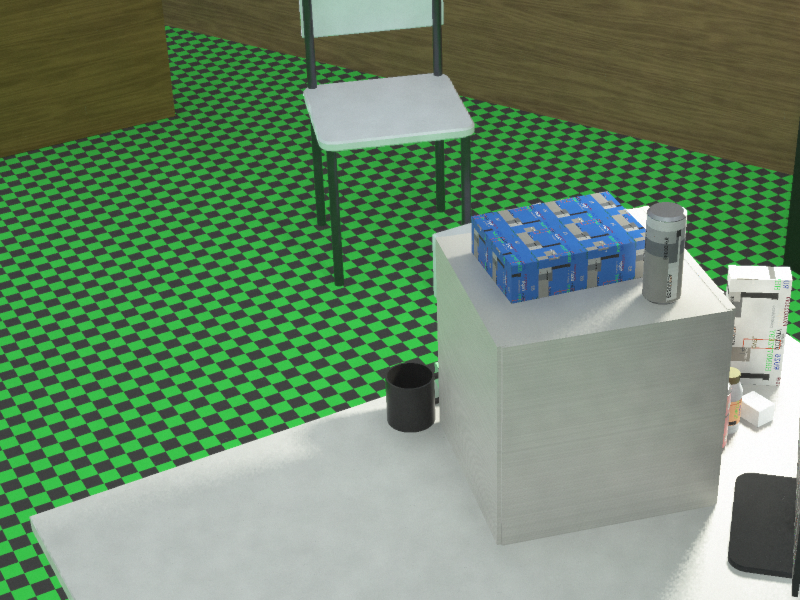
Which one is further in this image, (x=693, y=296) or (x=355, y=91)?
(x=355, y=91)

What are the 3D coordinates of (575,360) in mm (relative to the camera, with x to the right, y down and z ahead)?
(235, 81, 2010)

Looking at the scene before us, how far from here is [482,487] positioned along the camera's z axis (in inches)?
85.82

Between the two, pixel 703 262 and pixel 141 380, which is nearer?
pixel 141 380

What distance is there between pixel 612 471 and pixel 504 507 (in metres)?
0.162

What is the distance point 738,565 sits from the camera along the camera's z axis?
2077 millimetres

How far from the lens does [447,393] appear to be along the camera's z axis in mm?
2316

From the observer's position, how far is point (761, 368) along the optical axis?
96.38 inches

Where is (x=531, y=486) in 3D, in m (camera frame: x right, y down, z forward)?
(0.184, 0.261, 2.101)

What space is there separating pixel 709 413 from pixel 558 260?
0.312 meters

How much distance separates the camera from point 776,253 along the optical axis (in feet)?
14.574

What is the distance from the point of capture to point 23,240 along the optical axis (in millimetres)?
4667

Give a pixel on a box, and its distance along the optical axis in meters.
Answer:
(759, 321), 2.403 meters

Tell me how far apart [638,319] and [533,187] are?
2872 mm

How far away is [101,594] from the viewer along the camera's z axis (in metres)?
2.083

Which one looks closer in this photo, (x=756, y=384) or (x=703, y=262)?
(x=756, y=384)

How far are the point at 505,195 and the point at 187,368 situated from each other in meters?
1.318

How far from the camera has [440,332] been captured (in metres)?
2.299
